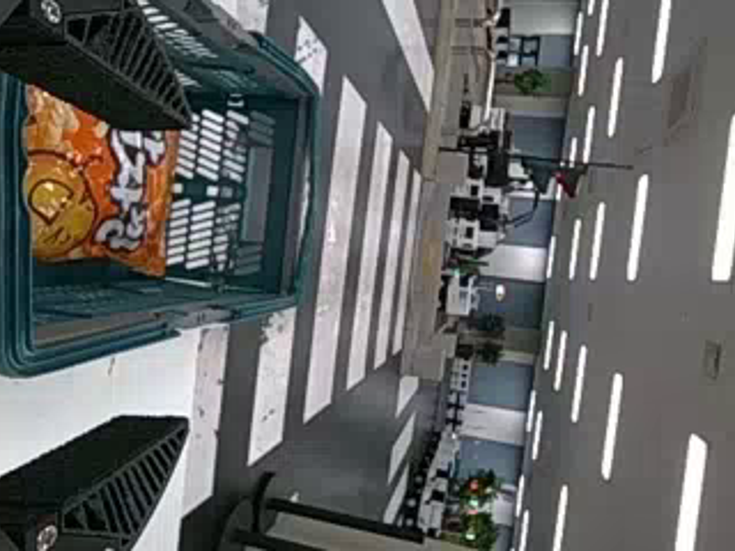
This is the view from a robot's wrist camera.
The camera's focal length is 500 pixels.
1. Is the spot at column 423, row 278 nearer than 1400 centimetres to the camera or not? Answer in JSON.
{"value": true}
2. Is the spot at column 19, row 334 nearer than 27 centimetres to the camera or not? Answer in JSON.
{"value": true}
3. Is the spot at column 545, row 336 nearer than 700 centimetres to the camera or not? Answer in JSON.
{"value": false}
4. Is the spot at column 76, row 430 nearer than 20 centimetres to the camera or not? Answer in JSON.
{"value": false}
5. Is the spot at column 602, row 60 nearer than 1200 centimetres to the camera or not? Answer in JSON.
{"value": true}
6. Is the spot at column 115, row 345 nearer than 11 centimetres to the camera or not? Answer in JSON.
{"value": false}
